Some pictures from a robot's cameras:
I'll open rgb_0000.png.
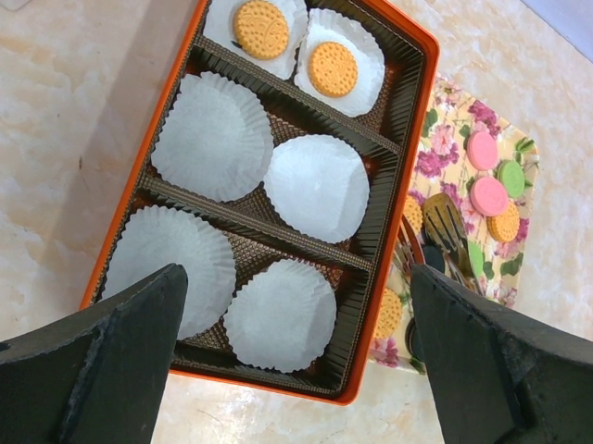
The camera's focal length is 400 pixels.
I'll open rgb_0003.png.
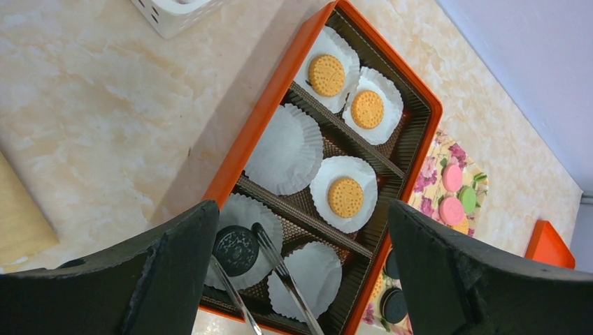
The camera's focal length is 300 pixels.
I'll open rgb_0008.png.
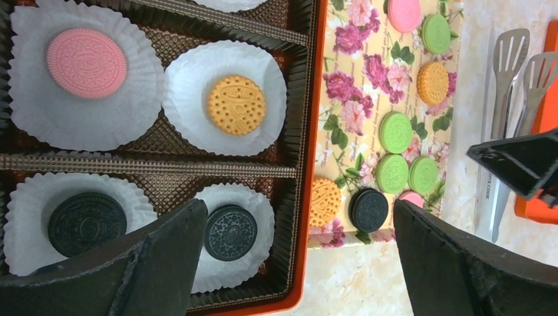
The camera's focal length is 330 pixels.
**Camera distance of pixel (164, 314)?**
10.6 cm

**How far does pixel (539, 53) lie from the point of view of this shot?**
46.1 cm

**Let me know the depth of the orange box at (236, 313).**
24.5 cm

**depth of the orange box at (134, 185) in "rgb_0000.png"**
24.2 cm

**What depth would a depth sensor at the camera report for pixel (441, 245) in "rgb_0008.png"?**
9.5 cm

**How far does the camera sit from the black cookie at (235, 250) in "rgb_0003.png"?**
27.6 cm

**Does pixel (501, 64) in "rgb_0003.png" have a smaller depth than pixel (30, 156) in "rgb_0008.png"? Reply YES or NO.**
NO

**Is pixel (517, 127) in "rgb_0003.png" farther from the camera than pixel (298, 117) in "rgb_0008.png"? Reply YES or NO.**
YES

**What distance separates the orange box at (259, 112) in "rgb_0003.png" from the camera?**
28.9 cm

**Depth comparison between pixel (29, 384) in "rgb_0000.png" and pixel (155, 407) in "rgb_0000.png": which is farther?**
pixel (155, 407) in "rgb_0000.png"

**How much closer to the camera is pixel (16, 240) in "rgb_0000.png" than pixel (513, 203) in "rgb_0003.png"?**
33.9 cm

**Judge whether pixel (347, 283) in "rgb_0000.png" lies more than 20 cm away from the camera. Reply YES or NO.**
YES

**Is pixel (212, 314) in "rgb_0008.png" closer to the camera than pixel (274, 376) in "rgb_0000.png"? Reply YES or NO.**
YES

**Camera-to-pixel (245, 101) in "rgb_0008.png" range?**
27.3 cm

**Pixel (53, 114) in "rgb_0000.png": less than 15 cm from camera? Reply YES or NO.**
NO

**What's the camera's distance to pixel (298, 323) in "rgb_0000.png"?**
33.4 cm

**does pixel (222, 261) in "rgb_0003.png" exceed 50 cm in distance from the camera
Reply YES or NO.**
NO

